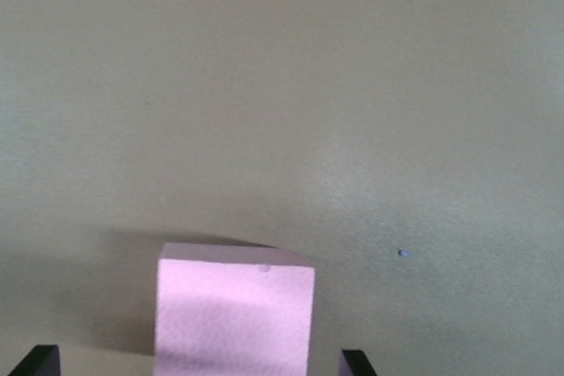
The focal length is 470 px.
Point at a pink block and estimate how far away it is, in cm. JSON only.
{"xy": [235, 304], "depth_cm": 17.6}
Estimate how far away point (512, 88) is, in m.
0.258
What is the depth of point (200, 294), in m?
0.174
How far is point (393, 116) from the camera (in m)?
0.251
